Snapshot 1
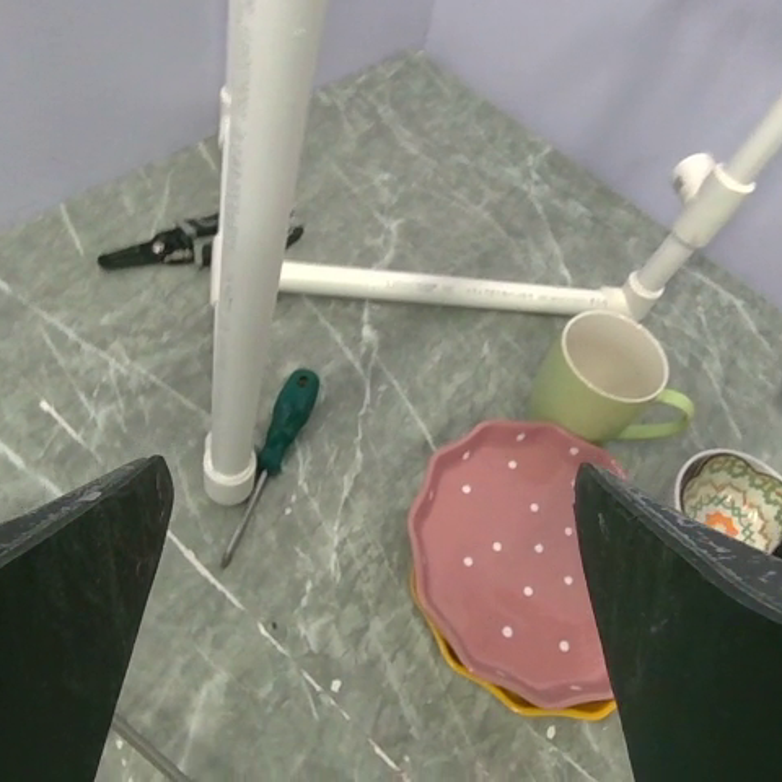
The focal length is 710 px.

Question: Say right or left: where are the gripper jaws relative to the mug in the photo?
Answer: Left

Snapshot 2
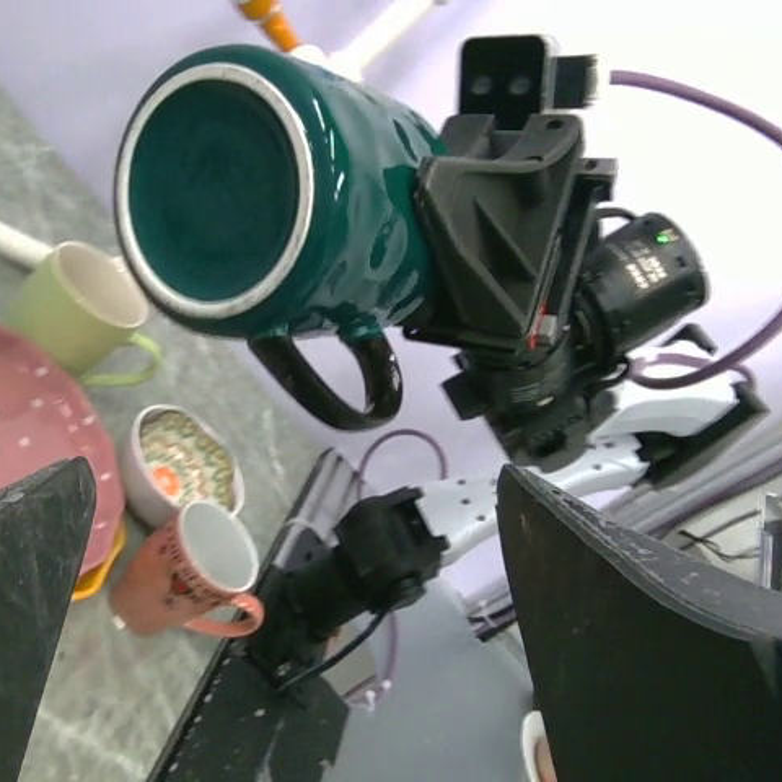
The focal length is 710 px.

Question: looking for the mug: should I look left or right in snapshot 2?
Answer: Left

